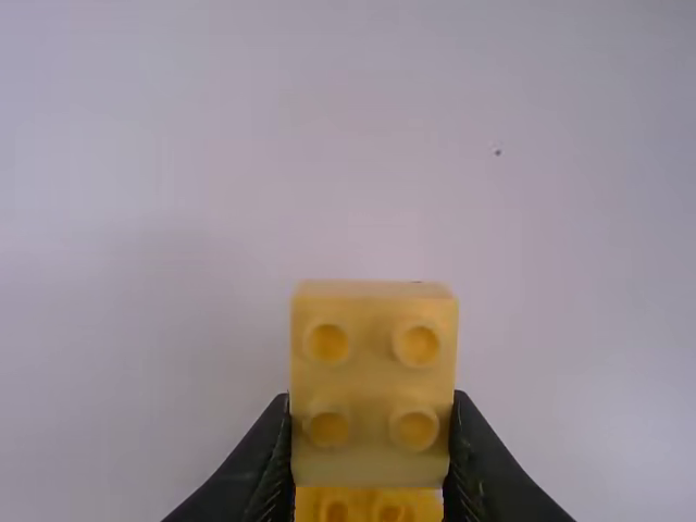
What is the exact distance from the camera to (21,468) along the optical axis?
0.14 meters

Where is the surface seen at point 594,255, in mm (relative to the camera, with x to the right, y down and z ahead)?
(99, -4, 176)

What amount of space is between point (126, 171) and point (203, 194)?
3.0 centimetres

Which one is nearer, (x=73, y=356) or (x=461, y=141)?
(x=73, y=356)

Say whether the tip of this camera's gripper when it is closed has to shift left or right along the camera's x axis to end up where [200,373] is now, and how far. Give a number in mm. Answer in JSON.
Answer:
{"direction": "left", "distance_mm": 57}

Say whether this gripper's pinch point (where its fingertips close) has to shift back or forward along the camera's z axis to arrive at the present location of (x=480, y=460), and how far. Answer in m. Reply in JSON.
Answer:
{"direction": "back", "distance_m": 0.028}

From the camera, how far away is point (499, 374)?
0.538ft

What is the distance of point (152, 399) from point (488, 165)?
15.7cm

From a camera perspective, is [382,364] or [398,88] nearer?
[382,364]

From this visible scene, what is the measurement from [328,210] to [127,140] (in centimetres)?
8.1

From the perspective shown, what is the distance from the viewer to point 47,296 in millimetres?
149

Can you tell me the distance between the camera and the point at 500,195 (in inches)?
6.87

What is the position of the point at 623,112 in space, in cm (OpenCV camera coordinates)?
(11.8, -6.8, 18.7)

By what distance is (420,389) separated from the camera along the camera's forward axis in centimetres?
7.9

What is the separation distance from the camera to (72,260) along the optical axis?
15.2cm

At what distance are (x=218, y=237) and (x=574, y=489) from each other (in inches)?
6.56

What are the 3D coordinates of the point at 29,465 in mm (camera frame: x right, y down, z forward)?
(-110, 67, 141)

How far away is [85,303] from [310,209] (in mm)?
88

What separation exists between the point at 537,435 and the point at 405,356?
116mm

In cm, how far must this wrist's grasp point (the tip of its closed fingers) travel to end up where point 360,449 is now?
1.6

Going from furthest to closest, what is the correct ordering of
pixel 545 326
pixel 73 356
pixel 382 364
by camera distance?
pixel 545 326 > pixel 73 356 > pixel 382 364

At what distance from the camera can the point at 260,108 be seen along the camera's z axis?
168mm

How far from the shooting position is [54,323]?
148 mm

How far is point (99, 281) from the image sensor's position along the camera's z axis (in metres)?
0.15

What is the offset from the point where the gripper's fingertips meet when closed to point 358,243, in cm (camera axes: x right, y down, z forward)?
(0.0, -4.3, 7.0)

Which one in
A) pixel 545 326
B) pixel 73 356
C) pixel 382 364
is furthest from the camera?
pixel 545 326

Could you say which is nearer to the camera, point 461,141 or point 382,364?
point 382,364
